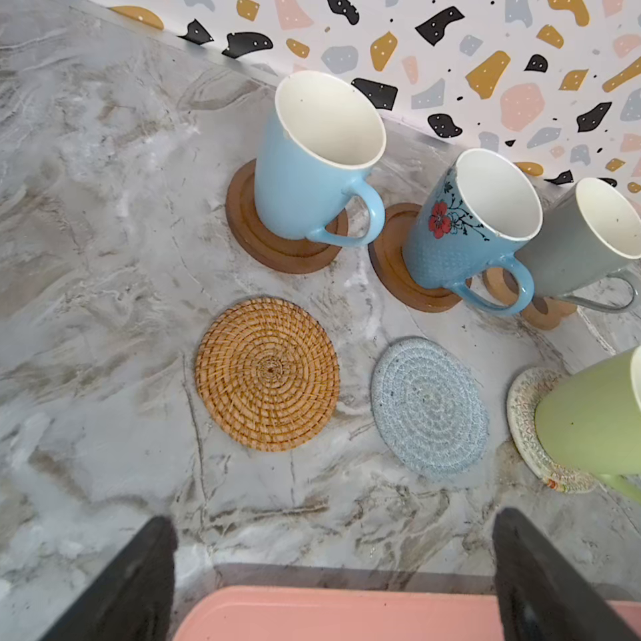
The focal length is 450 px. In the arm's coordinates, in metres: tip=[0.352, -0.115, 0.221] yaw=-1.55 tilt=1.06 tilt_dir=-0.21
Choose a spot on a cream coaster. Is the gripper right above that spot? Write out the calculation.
Cream coaster: pixel (528, 419)
Where the gripper would land: (189, 572)
Offset right in the image ≈ 0.273 m
Offset up in the image ≈ 0.107 m
Image right, in the arm's axes = (cos(yaw), sin(yaw)) = (cos(-1.55), sin(-1.55)) = (0.021, -1.000)
Image up, in the arm's axes = (-sin(yaw), cos(yaw)) = (1.000, 0.021)
Move = offset right * image right + offset up * image up = 0.273 * (0.021, -1.000) + 0.107 * (1.000, 0.021) = (0.113, -0.271) m
Goal = tip + move = (0.352, -0.115) + (0.113, -0.271) = (0.465, -0.386) m
Distance to move = sqrt(0.113^2 + (-0.271)^2) = 0.294 m
Lined up (within 0.02 m)? 0.294 >= 0.02, so no
